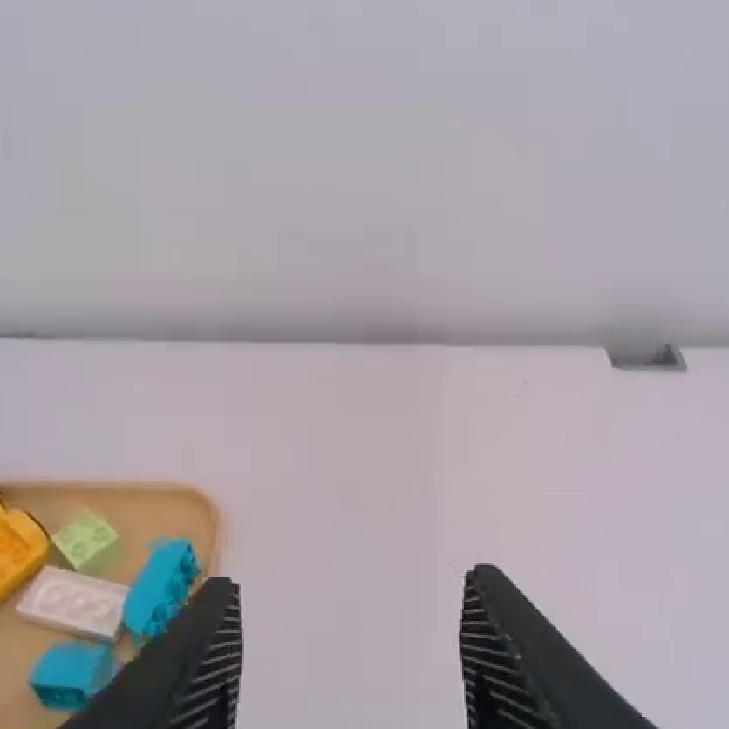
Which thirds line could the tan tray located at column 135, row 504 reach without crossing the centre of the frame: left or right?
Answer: Left.
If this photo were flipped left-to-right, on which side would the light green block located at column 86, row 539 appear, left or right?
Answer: Right.
